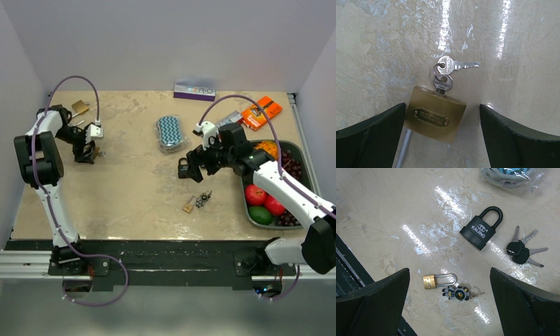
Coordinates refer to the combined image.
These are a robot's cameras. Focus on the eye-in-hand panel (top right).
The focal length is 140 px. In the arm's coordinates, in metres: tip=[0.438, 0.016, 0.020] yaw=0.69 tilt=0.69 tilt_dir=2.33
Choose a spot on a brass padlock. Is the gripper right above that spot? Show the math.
Brass padlock: pixel (435, 118)
Going straight down, the gripper lands at: (442, 107)
Offset right in the image ≈ -0.007 m
Offset up in the image ≈ -0.007 m
Image right, in the arm's axes = (cos(yaw), sin(yaw)) = (cos(0.69), sin(0.69)) = (0.771, 0.637)
Image up, in the arm's axes = (-sin(yaw), cos(yaw)) = (-0.637, 0.771)
Move = offset right × image right + offset up × image up = -0.007 × (0.771, 0.637) + (-0.007) × (-0.637, 0.771) = (-0.001, -0.010) m
Goal = tip + move = (0.438, 0.016) + (-0.001, -0.010) = (0.437, 0.006) m
Distance to move = √((-0.001)² + (-0.010)²) = 0.010 m
Lined up (within 0.02 m)? 0.010 < 0.02, so yes
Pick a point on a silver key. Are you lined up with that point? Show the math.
Silver key: pixel (443, 82)
Going straight down, the gripper lands at: (442, 107)
Offset right in the image ≈ 0.000 m
Offset up in the image ≈ 0.027 m
Image right, in the arm's axes = (cos(yaw), sin(yaw)) = (cos(0.69), sin(0.69)) = (0.771, 0.637)
Image up, in the arm's axes = (-sin(yaw), cos(yaw)) = (-0.637, 0.771)
Move = offset right × image right + offset up × image up = 0.000 × (0.771, 0.637) + 0.027 × (-0.637, 0.771) = (-0.017, 0.021) m
Goal = tip + move = (0.438, 0.016) + (-0.017, 0.021) = (0.421, 0.037) m
Distance to move = √((-0.017)² + 0.021²) = 0.027 m
Lined up (within 0.02 m)? 0.027 ≥ 0.02, so no
